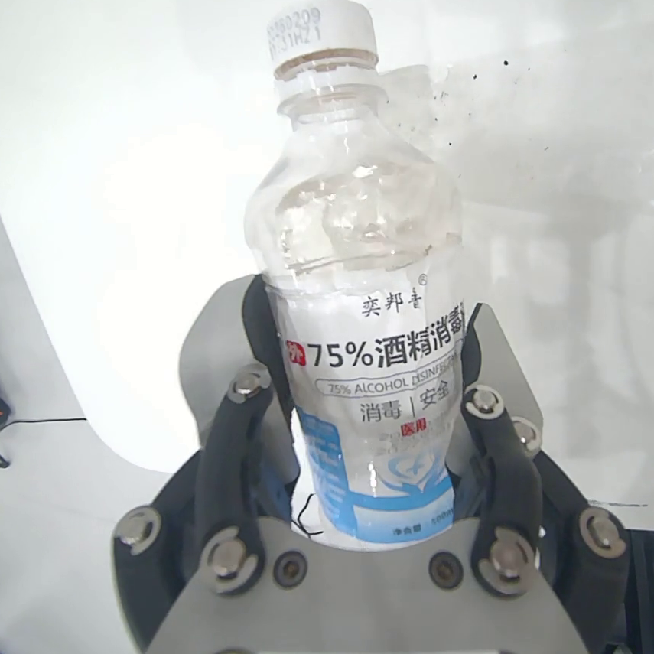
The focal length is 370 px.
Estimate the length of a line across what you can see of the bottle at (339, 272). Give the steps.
Physical span: about 5.4 cm
Edge pixels: (264, 276), (454, 267)
Span in the image = sqrt((454 - 264)^2 + (276 - 267)^2) = 190 px
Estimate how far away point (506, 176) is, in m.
0.144
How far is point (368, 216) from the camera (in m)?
0.093
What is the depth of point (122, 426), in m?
0.264
